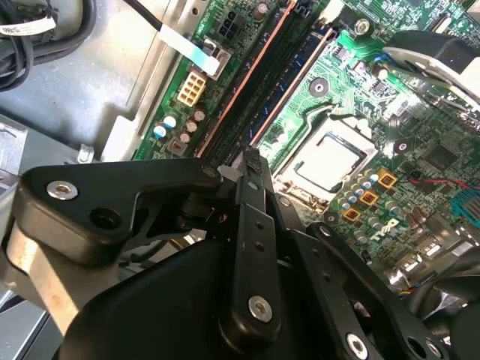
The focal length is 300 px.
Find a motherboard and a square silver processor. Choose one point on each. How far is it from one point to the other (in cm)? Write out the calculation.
Motherboard: pixel (342, 89), depth ≈ 18.5 cm
Square silver processor: pixel (337, 151), depth ≈ 20.1 cm
Difference in the image plane ≈ 3.8 cm
Depth difference = 20.1 - 18.5 = 1.6 cm
Total distance = √(difference in the image plane² + depth difference²) = √(3.8² + 1.6²) = 4.1 cm
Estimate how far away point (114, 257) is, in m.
0.069
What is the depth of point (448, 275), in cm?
19.5
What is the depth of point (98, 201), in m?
0.072
